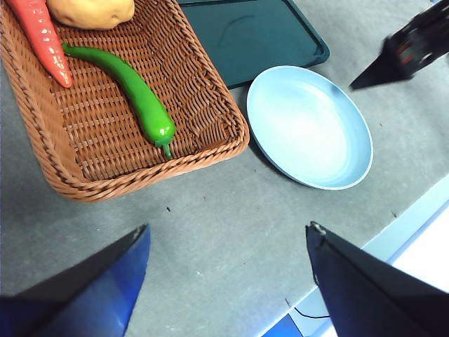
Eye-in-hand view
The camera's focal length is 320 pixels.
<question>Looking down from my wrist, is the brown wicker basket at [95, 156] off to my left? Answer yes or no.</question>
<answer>Yes</answer>
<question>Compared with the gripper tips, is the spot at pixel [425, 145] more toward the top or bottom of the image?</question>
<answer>Top</answer>
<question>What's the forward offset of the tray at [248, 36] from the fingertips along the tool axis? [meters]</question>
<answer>0.429 m</answer>
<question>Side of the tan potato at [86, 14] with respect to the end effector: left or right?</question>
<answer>Left</answer>
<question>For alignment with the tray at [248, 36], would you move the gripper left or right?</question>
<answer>Right</answer>
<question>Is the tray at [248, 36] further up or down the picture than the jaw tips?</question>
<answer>Up</answer>
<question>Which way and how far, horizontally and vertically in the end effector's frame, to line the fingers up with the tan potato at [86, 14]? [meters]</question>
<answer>0.157 m to the left, then 0.108 m up</answer>
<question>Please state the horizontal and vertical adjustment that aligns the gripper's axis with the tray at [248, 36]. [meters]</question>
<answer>0.030 m to the right, then 0.090 m up</answer>
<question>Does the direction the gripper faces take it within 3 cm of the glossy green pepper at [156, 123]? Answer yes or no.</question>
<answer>No</answer>
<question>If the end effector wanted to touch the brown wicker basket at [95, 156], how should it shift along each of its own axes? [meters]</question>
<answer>0.135 m to the left, then 0.029 m down, then 0.192 m forward</answer>
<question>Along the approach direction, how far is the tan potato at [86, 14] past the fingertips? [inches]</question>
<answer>10.8 in</answer>
